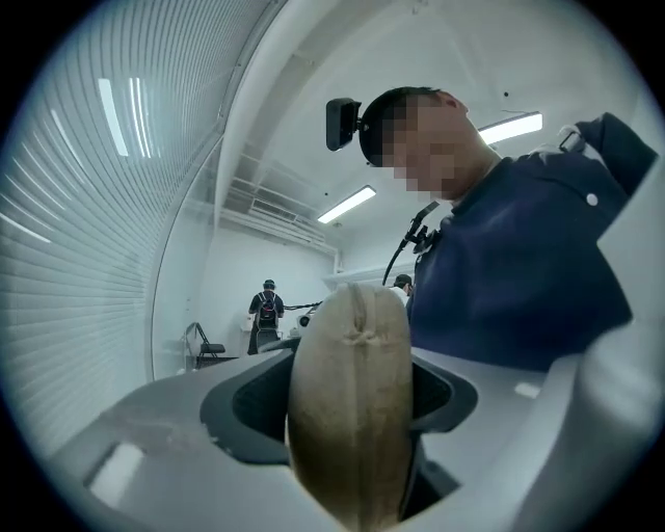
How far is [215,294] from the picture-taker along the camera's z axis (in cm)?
236.1

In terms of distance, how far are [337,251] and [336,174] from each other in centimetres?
190.6

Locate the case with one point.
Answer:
(352,406)

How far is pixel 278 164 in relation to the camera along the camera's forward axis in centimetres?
220.5

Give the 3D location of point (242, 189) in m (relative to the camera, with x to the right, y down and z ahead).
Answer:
(-1.823, -1.567, 2.579)

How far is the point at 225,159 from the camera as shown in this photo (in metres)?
1.200

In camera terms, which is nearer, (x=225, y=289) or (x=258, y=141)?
(x=258, y=141)

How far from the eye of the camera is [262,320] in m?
1.939

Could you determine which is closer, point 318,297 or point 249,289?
point 249,289

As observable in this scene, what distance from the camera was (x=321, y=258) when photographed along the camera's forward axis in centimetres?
416.1

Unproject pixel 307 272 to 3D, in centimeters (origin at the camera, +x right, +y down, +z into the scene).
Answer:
(-73.6, 5.1, 379.4)

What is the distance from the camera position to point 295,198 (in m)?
3.067

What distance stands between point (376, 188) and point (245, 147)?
91.70 inches

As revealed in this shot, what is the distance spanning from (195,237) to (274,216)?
1.788 metres

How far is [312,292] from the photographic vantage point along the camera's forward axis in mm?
3815

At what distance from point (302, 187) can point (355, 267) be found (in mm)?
2144

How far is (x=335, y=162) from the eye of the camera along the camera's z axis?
2186 mm

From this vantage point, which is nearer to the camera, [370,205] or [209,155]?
[209,155]
